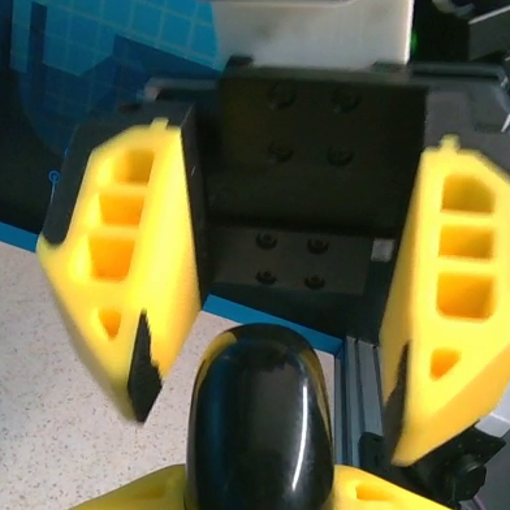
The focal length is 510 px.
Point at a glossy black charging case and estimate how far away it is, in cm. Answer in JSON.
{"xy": [258, 456], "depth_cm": 6.1}
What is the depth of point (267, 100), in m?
0.129
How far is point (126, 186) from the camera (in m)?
0.112
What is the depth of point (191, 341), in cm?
63.8
